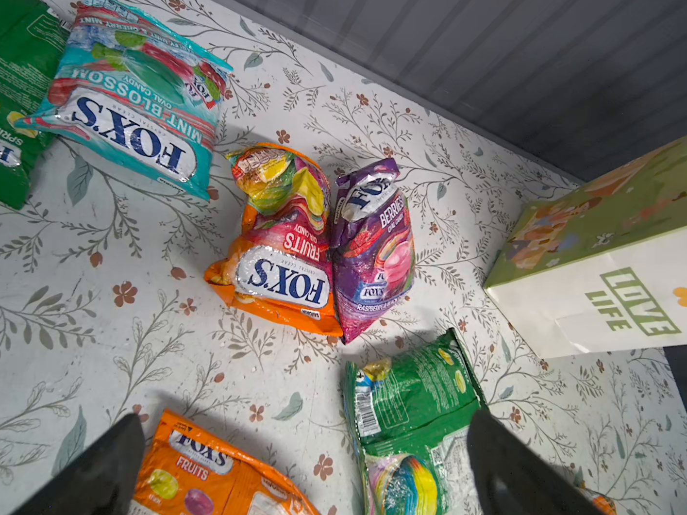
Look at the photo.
(1) If the photo is rotated 180 degrees, on which side of the green packet at (412, 396) does the teal packet at (137, 89) appear, right or left?
Solution: Right
(2) Reading the photo as a north-up map, which of the magenta packet at (370, 235) or the green packet at (412, 396) would you reach first when walking in from its southern edge?
Solution: The green packet
(3) Starting a slow downward pan at the top of the picture, which would a viewer see before the other: the magenta packet at (370, 235) or the green packet at (412, 396)?
Solution: The magenta packet
(4) To make the green packet at (412, 396) bump the teal packet at (137, 89) by a sideways shove, should the shove go rightward or leftward, as the camera sees it?
Solution: Leftward
